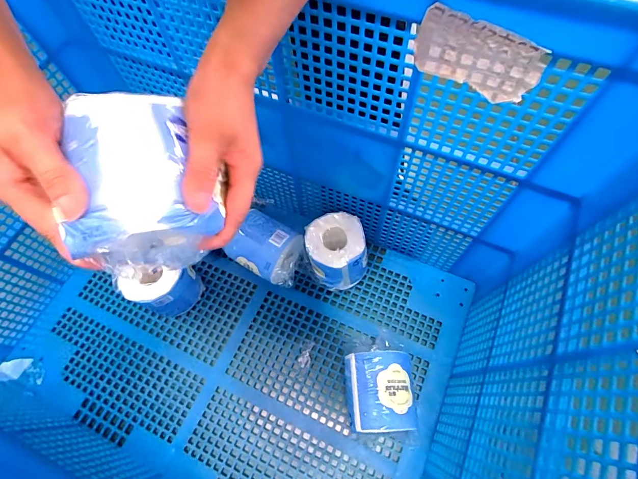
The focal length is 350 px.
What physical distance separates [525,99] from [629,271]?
0.168 metres

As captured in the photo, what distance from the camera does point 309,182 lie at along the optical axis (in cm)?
60.8

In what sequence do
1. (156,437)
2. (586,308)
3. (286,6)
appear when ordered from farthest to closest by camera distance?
(156,437) > (586,308) > (286,6)

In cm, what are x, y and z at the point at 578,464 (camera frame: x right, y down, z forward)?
(18.0, 15.7, 24.2)

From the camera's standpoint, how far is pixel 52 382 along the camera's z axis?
0.620 metres

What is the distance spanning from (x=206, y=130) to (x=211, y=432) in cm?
53.7

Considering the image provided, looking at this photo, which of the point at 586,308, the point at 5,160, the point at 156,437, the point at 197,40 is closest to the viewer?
the point at 5,160

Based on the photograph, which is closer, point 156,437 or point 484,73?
point 484,73

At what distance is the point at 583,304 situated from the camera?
0.309 metres

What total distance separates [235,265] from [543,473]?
0.562m

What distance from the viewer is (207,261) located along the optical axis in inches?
27.72

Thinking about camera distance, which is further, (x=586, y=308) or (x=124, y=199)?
(x=586, y=308)

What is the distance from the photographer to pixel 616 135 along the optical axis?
12.52 inches

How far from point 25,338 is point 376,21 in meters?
0.794

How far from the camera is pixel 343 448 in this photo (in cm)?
56.7

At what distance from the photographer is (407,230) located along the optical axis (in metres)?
0.606

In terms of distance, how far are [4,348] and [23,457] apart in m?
0.315

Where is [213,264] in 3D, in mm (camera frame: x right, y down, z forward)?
(-213, 50, 703)

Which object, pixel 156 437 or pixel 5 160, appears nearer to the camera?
pixel 5 160

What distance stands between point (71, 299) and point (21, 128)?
1.970 feet

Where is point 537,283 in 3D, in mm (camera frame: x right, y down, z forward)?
(262, 52, 417)

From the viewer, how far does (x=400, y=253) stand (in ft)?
2.256

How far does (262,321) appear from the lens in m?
0.652
